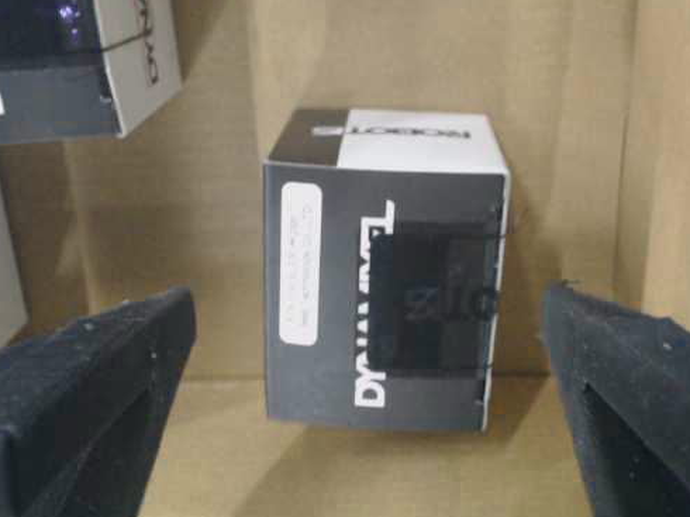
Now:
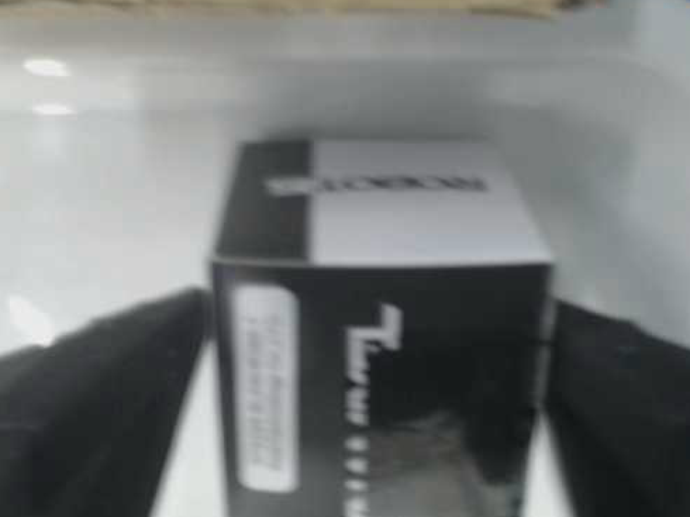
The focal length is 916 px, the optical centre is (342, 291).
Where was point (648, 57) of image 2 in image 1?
out of view
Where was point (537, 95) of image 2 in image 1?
hidden
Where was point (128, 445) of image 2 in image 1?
on the gripper
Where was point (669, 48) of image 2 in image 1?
out of view
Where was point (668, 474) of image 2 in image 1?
on the gripper
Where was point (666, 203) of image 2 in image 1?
out of view
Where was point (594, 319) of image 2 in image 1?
on the gripper
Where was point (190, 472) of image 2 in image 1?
out of view
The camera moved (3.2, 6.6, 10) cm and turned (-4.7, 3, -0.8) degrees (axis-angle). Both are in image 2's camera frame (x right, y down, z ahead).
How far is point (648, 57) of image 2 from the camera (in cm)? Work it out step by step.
In image 1: out of view, so can't triangulate
Depth by eye ≈ 13.5 cm
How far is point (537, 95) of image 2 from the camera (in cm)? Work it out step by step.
In image 1: hidden, so can't triangulate
Depth by eye ≈ 16.2 cm
